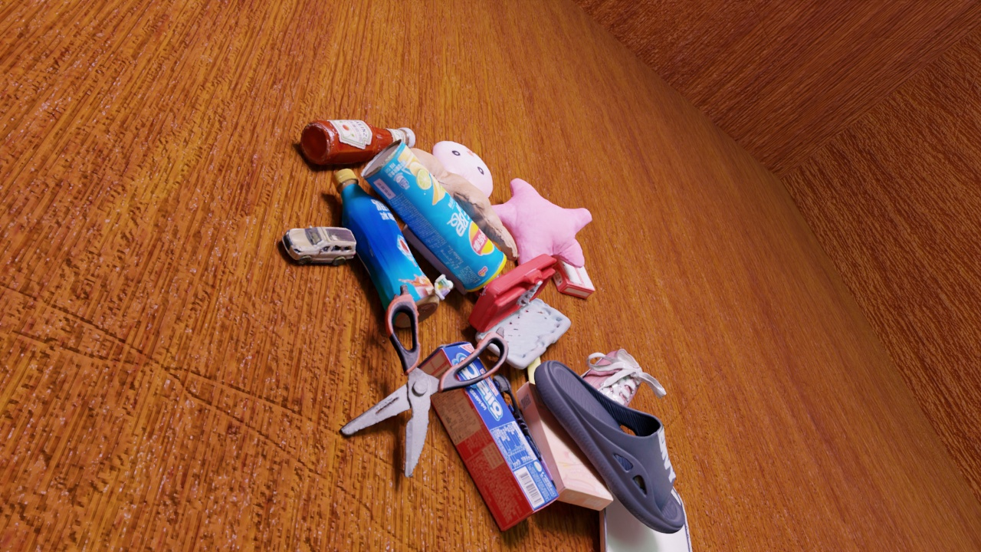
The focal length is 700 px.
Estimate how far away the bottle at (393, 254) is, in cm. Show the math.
Edge pixels: (336, 171), (422, 321)
Actual size across the view ≈ 21.4 cm
Size in the image = √((422 − 336)² + (321 − 171)²) = 173 px
Depth = focal length × actual size ÷ size in the image = 700 × 21.4 ÷ 173 = 86.6 cm
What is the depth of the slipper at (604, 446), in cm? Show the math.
Edge pixels: (548, 361), (676, 532)
Actual size across the view ≈ 26.1 cm
Size in the image = √((676 − 548)² + (532 − 361)²) = 214 px
Depth = focal length × actual size ÷ size in the image = 700 × 26.1 ÷ 214 = 85.4 cm
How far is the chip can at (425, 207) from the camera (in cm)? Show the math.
Edge pixels: (379, 153), (490, 281)
Actual size across the view ≈ 22.0 cm
Size in the image = √((490 − 379)² + (281 − 153)²) = 169 px
Depth = focal length × actual size ÷ size in the image = 700 × 22.0 ÷ 169 = 91.1 cm
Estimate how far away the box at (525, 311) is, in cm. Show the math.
Edge pixels: (475, 329), (556, 259)
Actual size across the view ≈ 14.9 cm
Size in the image = √((556 − 475)² + (329 − 259)²) = 107 px
Depth = focal length × actual size ÷ size in the image = 700 × 14.9 ÷ 107 = 97.5 cm
